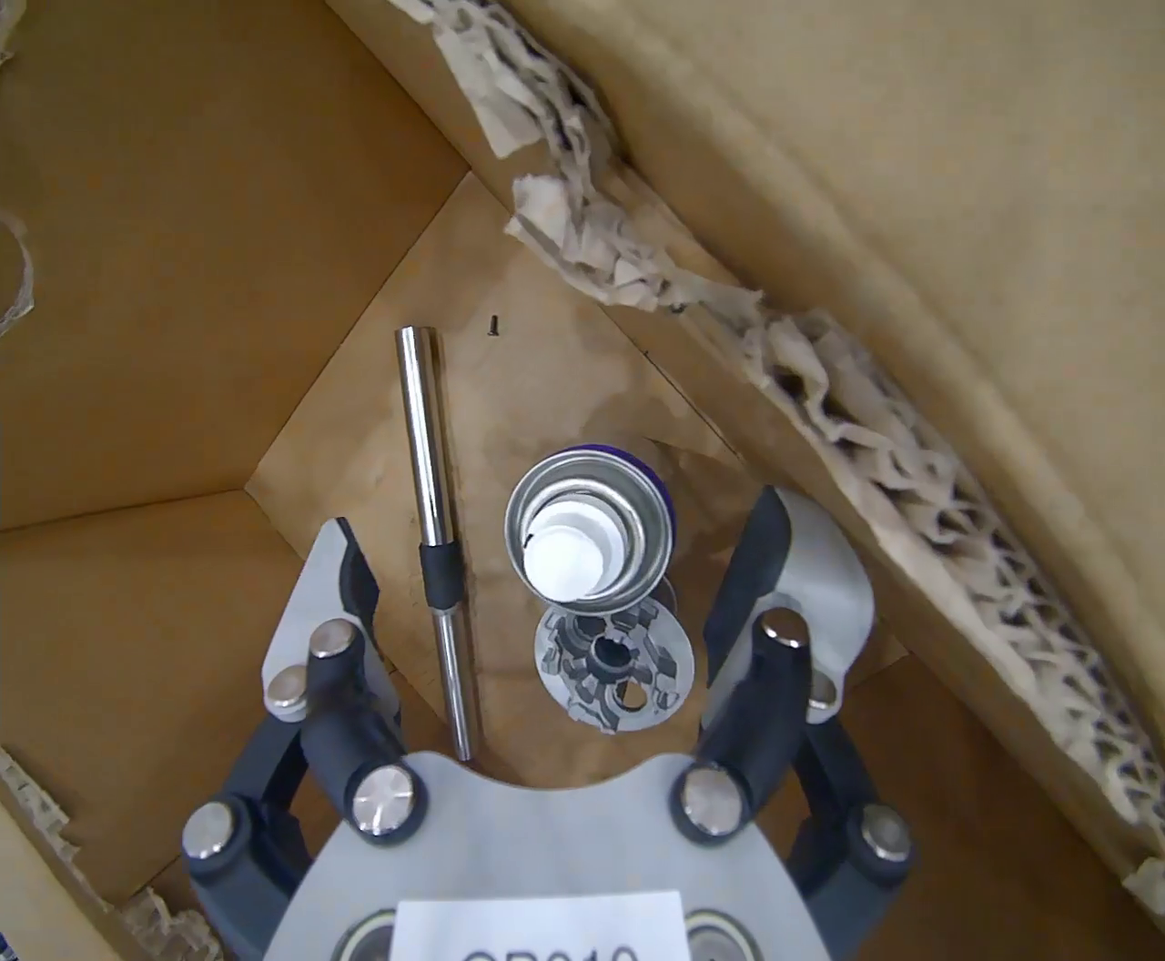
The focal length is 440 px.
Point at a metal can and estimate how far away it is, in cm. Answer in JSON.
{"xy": [588, 515], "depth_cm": 9.5}
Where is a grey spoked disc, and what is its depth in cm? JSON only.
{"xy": [621, 672], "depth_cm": 15.2}
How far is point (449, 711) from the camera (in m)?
0.225
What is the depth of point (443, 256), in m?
0.204
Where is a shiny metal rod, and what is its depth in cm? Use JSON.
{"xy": [442, 569], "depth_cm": 21.2}
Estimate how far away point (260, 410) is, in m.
0.224
